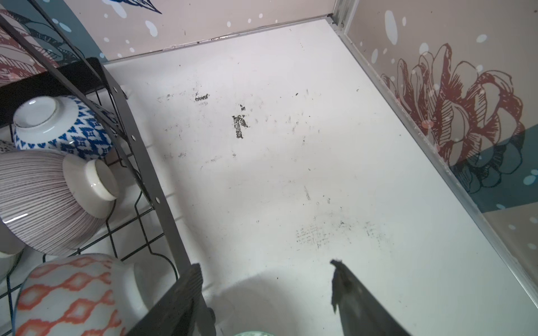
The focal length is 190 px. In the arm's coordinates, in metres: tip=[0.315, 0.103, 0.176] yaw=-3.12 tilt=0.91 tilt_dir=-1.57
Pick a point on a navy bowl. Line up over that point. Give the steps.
Navy bowl: at (64, 127)
Going straight down, the gripper lands at: (263, 266)
Error right in the picture ≈ -0.248 m
Error up in the picture ≈ 0.146 m
Picture right, in the arm's axes = (cos(yaw), sin(yaw)) = (cos(-3.12), sin(-3.12)) = (-1.000, -0.022)
Picture up, in the arm's axes = (-sin(yaw), cos(yaw)) = (0.022, -1.000)
Move = error right × picture right + error up × picture up = -0.248 × (-1.000, -0.022) + 0.146 × (0.022, -1.000) = (0.251, -0.141) m
New position = tip + move = (0.315, 0.103) + (0.251, -0.141) = (0.566, -0.038) m
Distance to move = √(0.251² + (-0.141)²) = 0.288 m
Lined up to begin with (within 0.02 m)? 0.288 ≥ 0.02, so no
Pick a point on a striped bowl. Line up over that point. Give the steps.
Striped bowl: at (49, 198)
Going straight down, the gripper lands at: (263, 266)
Error right in the picture ≈ -0.195 m
Error up in the picture ≈ 0.055 m
Picture right, in the arm's axes = (cos(yaw), sin(yaw)) = (cos(-3.12), sin(-3.12)) = (-1.000, -0.022)
Picture up, in the arm's axes = (-sin(yaw), cos(yaw)) = (0.022, -1.000)
Move = error right × picture right + error up × picture up = -0.195 × (-1.000, -0.022) + 0.055 × (0.022, -1.000) = (0.196, -0.051) m
New position = tip + move = (0.315, 0.103) + (0.196, -0.051) = (0.511, 0.052) m
Distance to move = √(0.196² + (-0.051)²) = 0.203 m
Lined up to begin with (within 0.02 m)? 0.203 ≥ 0.02, so no
